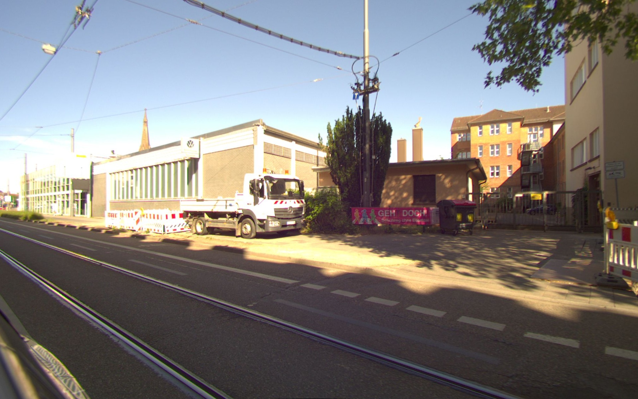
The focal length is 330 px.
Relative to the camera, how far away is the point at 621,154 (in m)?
13.7

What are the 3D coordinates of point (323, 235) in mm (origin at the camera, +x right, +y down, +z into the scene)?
(406, 1602, 14865)

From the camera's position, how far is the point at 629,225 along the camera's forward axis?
19.1 ft

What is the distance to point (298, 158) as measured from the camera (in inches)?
860

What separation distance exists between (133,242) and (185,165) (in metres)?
9.92

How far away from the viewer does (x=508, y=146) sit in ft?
221

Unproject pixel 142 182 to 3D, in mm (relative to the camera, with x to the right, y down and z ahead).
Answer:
(-14579, -1361, 28196)

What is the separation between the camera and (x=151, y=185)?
27.2 m

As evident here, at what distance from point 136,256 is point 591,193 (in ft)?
65.9

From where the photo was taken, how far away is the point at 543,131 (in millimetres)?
68068

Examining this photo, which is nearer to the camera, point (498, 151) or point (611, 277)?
point (611, 277)

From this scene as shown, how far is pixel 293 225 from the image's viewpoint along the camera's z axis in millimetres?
13761

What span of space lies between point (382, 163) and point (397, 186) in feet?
10.5

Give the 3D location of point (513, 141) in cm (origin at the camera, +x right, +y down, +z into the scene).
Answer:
(3954, -1098, 6575)

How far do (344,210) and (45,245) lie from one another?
12.2 meters

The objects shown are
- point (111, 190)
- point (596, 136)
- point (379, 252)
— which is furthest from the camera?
point (111, 190)

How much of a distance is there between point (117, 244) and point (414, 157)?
1720 centimetres

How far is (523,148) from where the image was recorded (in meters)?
69.8

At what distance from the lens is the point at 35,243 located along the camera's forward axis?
45.6 ft

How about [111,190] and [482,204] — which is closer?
[482,204]

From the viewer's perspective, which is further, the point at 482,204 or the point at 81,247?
the point at 482,204

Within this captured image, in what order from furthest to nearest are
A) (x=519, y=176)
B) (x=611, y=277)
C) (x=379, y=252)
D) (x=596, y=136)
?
(x=519, y=176)
(x=596, y=136)
(x=379, y=252)
(x=611, y=277)

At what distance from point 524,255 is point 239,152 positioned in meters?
15.0
